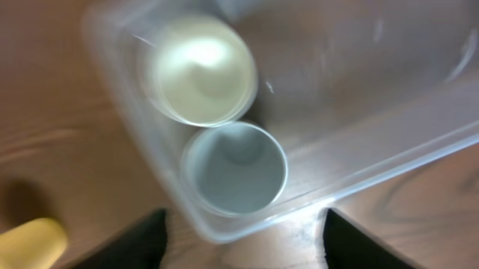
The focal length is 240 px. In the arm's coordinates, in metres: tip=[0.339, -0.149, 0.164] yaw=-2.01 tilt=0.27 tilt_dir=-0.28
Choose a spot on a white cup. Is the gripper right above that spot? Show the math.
White cup: at (233, 164)
Where the gripper would land: (247, 136)
Offset right in the image ≈ -0.014 m
Offset up in the image ≈ -0.031 m
Image right, in the arm's axes = (cos(yaw), sin(yaw)) = (cos(-2.01), sin(-2.01)) = (-0.425, -0.905)
Image up, in the arm's axes = (-sin(yaw), cos(yaw)) = (0.905, -0.425)
Move = offset right × image right + offset up × image up = -0.014 × (-0.425, -0.905) + (-0.031) × (0.905, -0.425) = (-0.022, 0.026) m
Target = tip + move = (0.339, -0.149) + (-0.022, 0.026) = (0.317, -0.123) m
Length of the move = √((-0.022)² + 0.026²) = 0.034 m
Lined up (within 0.02 m)? 0.034 ≥ 0.02, so no
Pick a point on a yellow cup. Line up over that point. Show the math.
Yellow cup: at (34, 242)
Where the gripper would land: (247, 136)
Offset right in the image ≈ -0.237 m
Offset up in the image ≈ -0.123 m
Image right, in the arm's axes = (cos(yaw), sin(yaw)) = (cos(-2.01), sin(-2.01)) = (-0.425, -0.905)
Image up, in the arm's axes = (-sin(yaw), cos(yaw)) = (0.905, -0.425)
Move = offset right × image right + offset up × image up = -0.237 × (-0.425, -0.905) + (-0.123) × (0.905, -0.425) = (-0.011, 0.267) m
Target = tip + move = (0.339, -0.149) + (-0.011, 0.267) = (0.328, 0.118) m
Length of the move = √((-0.011)² + 0.267²) = 0.267 m
Lined up to begin with (within 0.02 m)? 0.267 ≥ 0.02, so no
